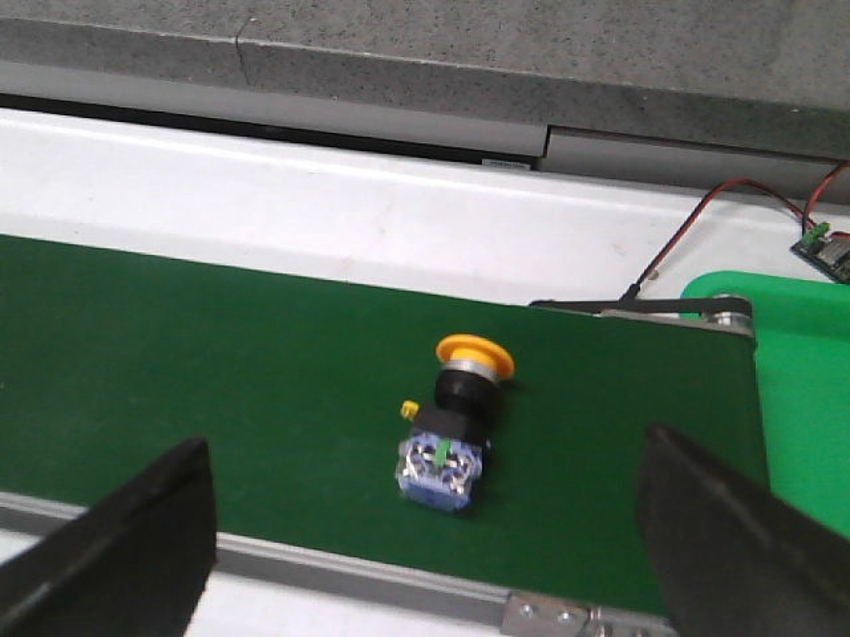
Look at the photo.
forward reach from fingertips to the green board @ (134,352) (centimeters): 21.1
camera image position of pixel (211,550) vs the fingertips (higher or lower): lower
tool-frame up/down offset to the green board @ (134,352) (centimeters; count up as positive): -7.3
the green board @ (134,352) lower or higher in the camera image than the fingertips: higher
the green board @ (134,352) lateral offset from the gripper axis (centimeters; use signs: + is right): -15.3
